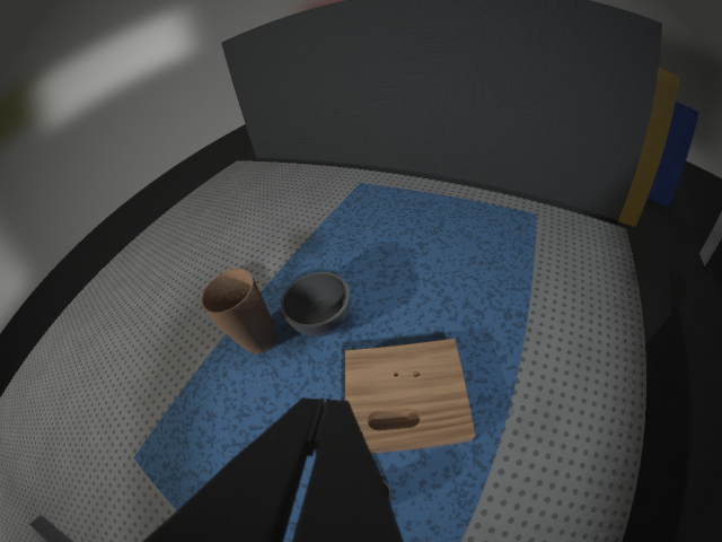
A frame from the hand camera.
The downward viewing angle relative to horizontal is 44 degrees.
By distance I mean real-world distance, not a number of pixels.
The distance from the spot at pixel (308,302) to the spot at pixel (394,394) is 17 centimeters.
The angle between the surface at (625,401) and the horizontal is 0 degrees.
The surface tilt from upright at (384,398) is 90 degrees.
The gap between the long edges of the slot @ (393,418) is 2 centimeters.
